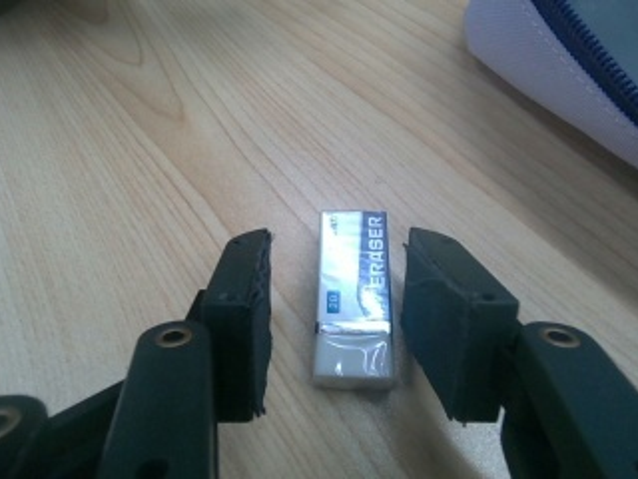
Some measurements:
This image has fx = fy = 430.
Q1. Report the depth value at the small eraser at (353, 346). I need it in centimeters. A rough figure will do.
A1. About 10 centimeters

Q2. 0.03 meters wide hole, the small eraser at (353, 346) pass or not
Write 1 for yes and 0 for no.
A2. 1

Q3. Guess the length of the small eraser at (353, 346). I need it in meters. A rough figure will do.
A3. About 0.04 meters

